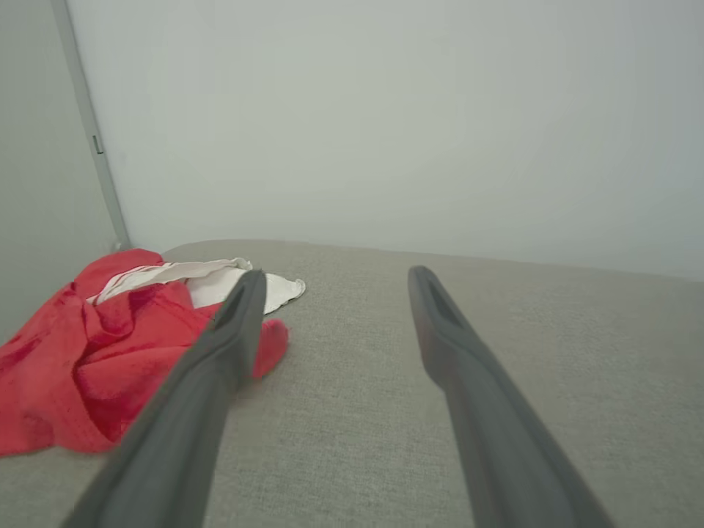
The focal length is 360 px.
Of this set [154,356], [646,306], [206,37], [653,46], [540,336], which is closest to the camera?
[154,356]

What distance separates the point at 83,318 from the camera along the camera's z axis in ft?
0.919

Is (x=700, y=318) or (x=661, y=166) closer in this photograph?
(x=700, y=318)

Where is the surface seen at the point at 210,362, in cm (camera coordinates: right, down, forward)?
(-2.9, 2.0, 7.4)

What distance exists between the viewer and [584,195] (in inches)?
24.08

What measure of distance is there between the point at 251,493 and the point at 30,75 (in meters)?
0.750

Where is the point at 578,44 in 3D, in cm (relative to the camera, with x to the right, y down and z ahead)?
(34.6, -33.5, 52.1)

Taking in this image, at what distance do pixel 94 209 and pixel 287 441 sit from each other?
73.0cm

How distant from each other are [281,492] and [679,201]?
0.750 meters

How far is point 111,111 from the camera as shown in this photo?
2.269 ft

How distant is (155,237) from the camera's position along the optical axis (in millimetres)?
816

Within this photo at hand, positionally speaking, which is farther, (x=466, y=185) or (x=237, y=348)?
(x=466, y=185)

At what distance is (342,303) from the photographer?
0.382m

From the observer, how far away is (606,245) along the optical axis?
642 mm

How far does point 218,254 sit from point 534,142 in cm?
53.7

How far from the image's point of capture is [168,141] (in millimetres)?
701

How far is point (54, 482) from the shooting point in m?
0.221

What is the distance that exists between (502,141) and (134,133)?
2.306 feet

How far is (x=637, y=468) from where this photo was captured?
222mm

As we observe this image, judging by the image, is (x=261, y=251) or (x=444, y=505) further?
(x=261, y=251)

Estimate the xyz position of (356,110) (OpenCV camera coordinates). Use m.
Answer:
(0.008, -0.268, 0.615)

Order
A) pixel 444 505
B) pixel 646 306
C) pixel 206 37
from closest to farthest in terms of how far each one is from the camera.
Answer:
pixel 444 505, pixel 646 306, pixel 206 37

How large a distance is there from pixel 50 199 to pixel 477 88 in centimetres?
77.5
